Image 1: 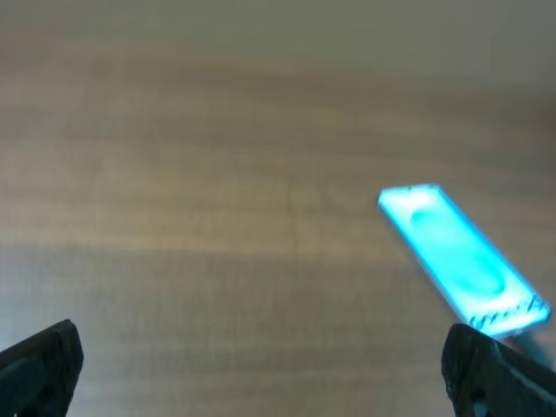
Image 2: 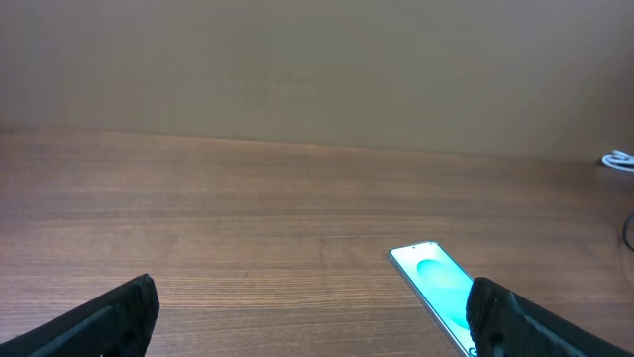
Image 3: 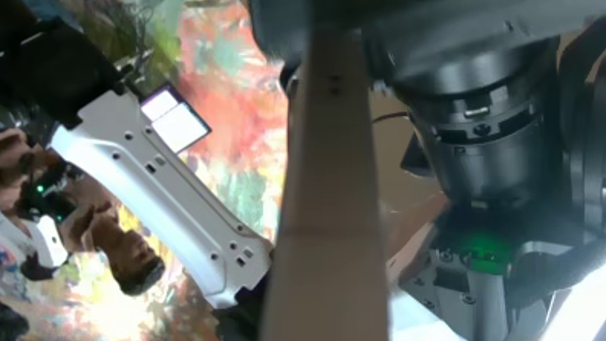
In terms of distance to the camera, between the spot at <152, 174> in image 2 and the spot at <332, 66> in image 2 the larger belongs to the spot at <332, 66> in image 2.
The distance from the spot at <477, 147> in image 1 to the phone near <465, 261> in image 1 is 8.8 inches.
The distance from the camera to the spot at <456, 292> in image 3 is 8.3 inches.
